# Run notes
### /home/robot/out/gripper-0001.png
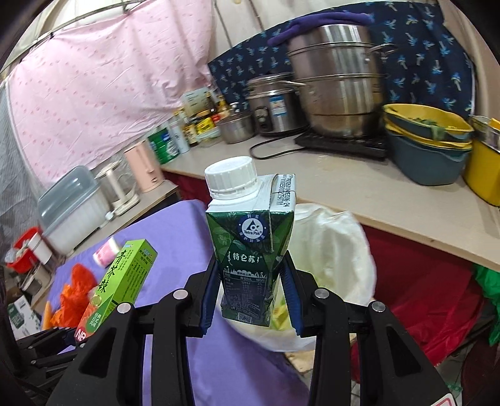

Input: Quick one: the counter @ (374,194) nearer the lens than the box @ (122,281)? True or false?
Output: false
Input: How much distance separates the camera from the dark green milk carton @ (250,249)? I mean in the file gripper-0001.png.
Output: 9.5 cm
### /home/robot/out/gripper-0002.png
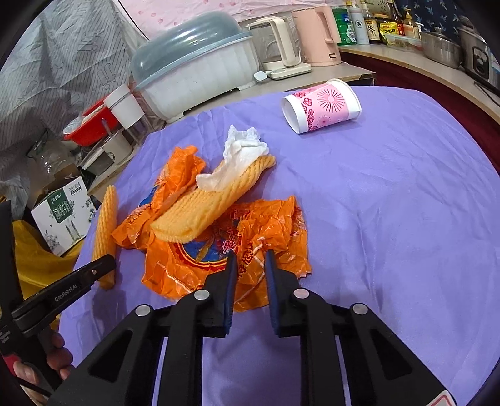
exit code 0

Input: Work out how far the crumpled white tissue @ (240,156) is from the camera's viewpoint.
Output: 18.8 cm
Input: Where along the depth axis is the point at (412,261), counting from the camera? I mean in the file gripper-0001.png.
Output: 25.6 cm
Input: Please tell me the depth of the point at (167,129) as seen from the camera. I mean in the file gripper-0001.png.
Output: 94.3 cm
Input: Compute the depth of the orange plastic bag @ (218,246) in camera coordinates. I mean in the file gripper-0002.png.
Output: 14.5 cm
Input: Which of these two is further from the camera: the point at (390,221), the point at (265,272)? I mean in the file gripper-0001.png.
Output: the point at (390,221)
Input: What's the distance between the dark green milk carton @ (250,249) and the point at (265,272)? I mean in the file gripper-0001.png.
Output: 1.8 cm
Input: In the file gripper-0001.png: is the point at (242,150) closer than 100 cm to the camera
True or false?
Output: true
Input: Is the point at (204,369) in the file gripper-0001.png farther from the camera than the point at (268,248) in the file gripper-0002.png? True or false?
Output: true
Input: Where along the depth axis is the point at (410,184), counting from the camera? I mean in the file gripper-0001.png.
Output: 30.5 cm
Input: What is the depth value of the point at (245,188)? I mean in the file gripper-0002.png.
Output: 16.2 cm
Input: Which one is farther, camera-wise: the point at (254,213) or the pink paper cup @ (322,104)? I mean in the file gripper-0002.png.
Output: the pink paper cup @ (322,104)
